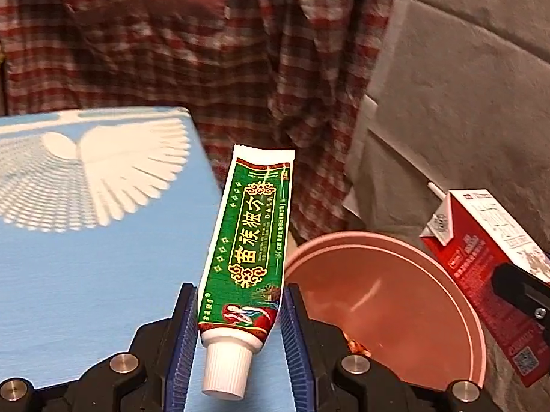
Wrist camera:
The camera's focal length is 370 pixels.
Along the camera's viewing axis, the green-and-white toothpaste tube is 12.4 cm out.
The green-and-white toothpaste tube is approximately 2.7 cm in width.
